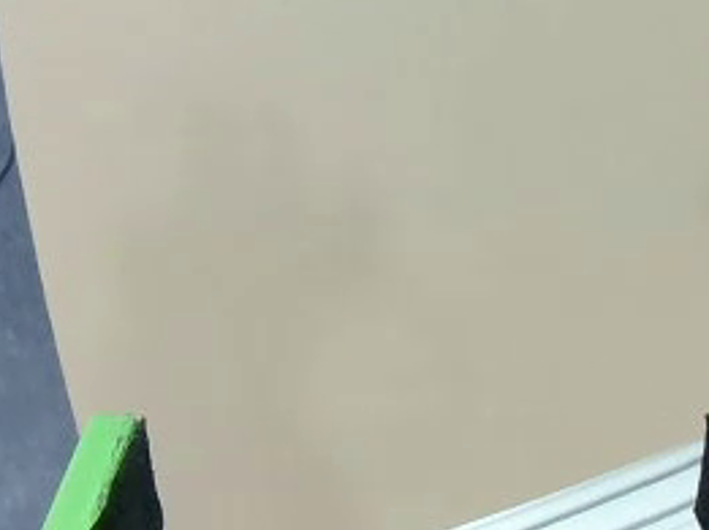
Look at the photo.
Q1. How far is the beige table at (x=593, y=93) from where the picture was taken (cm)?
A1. 71

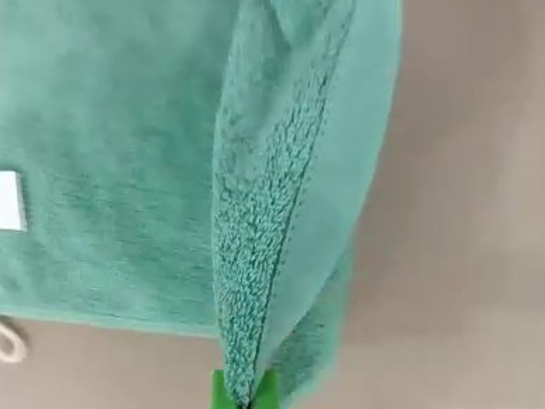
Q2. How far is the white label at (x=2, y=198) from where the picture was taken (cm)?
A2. 25

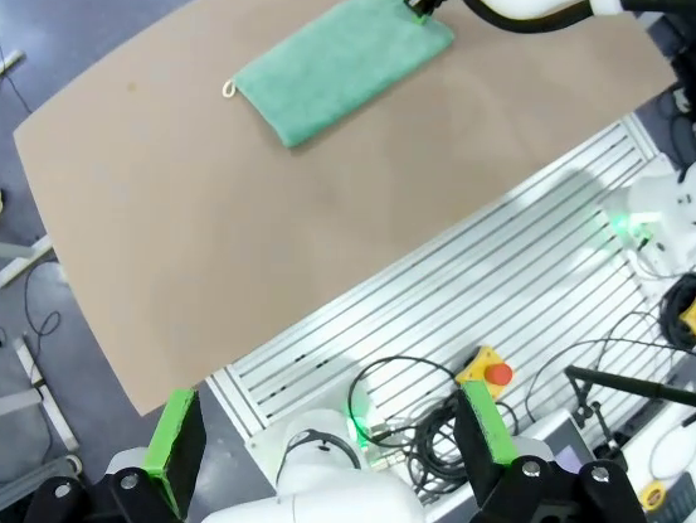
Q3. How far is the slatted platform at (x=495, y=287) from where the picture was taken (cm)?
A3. 82

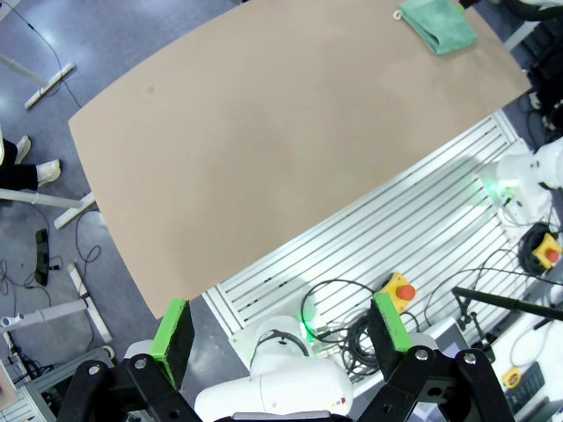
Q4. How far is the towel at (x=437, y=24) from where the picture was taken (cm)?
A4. 65

